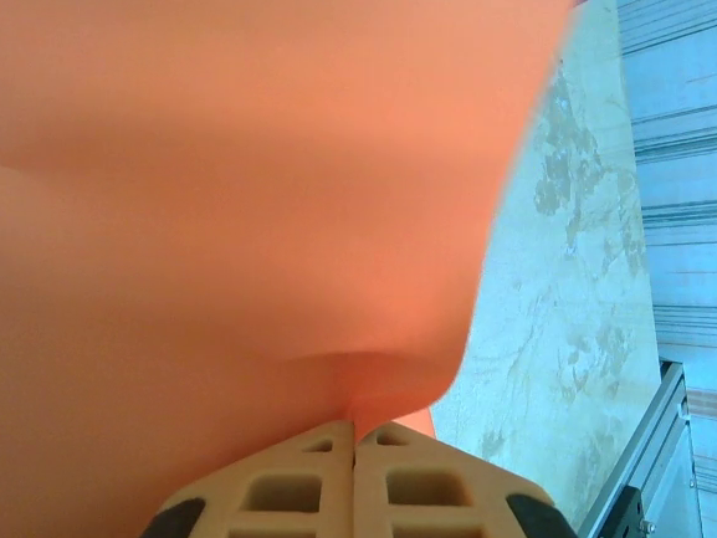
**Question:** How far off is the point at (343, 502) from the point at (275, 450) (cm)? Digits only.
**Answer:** 1.8

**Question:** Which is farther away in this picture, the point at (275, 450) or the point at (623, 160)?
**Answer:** point at (623, 160)

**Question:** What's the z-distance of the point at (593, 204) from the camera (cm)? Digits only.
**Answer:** 38.4

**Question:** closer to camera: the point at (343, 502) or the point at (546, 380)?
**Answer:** point at (343, 502)

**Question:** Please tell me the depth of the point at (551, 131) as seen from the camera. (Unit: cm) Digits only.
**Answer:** 33.1

